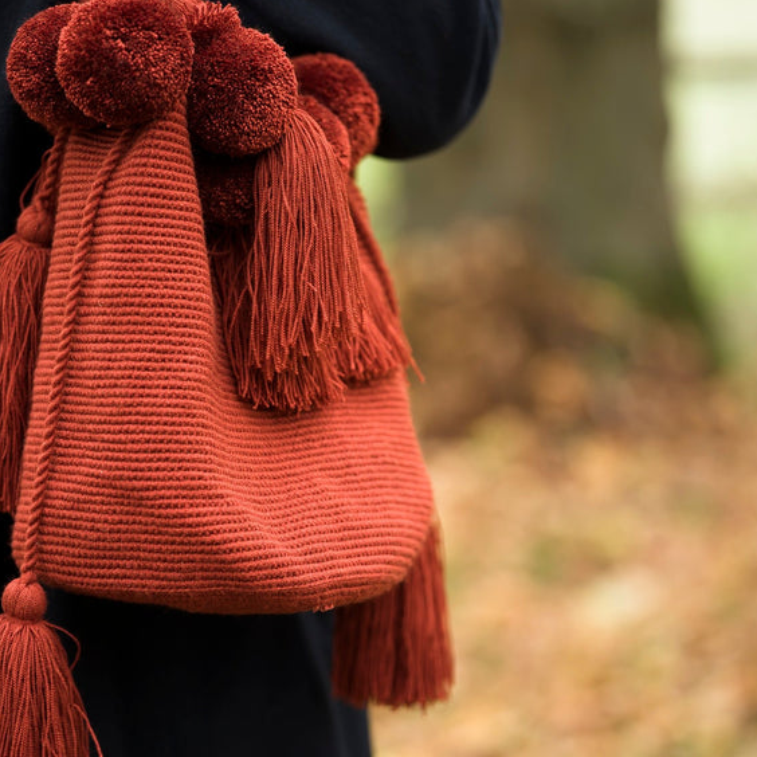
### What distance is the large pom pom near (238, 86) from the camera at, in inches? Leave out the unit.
35.3

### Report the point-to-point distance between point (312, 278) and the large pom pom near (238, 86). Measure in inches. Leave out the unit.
4.1

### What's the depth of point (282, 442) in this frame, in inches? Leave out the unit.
36.8

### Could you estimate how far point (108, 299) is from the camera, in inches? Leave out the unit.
34.5

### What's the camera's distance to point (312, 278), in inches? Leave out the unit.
36.1

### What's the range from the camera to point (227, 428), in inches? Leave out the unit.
35.7

